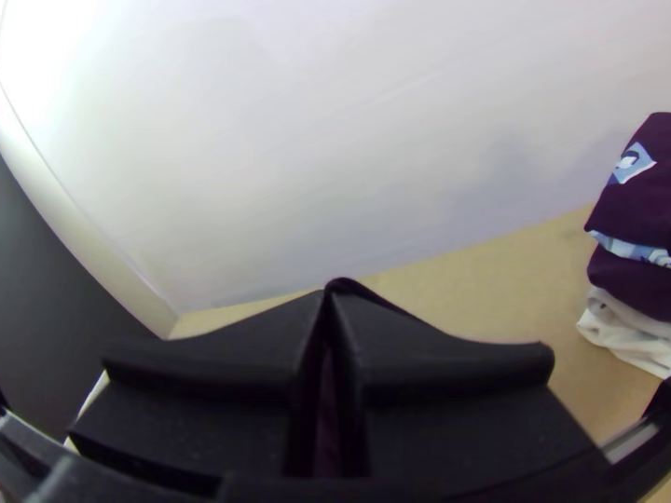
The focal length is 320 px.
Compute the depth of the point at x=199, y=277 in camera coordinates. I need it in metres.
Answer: 0.901m
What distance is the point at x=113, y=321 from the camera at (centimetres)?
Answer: 137.7cm
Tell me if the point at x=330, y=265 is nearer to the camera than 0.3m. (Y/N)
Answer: N
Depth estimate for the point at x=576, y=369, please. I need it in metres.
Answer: 0.218m
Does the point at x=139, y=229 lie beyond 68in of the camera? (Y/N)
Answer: N
